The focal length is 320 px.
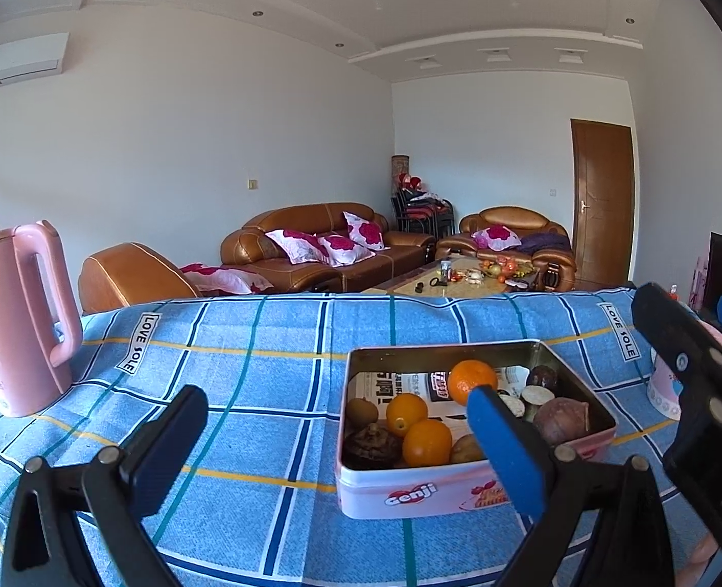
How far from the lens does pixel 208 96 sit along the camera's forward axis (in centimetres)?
200.9

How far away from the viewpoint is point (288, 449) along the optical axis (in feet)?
0.719

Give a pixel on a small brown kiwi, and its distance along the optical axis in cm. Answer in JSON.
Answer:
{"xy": [361, 412], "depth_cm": 23.5}

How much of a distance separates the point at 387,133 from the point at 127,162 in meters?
3.537

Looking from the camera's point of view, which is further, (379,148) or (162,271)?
(379,148)

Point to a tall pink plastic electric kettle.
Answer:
(18, 317)

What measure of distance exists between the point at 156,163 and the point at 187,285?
5.007 feet

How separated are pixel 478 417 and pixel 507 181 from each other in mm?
4298

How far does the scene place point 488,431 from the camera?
0.091 metres

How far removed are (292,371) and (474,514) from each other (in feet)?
0.738

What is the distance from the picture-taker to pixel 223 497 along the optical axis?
166 mm

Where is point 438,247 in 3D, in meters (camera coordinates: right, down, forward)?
(0.867, -0.506, 3.385)

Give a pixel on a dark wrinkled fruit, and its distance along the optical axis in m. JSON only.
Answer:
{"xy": [371, 450], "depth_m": 0.194}

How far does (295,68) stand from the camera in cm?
266.0

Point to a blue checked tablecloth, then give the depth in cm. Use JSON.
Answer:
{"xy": [243, 383], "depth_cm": 29.5}

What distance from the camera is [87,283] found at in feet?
3.540

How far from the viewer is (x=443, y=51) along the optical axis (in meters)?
2.894

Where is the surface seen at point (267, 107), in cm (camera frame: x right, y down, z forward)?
(-86.0, -179.5, 251.8)

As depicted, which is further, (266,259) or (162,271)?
(266,259)

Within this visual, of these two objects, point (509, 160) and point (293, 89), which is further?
point (509, 160)

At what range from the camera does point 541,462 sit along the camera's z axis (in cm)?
6.2
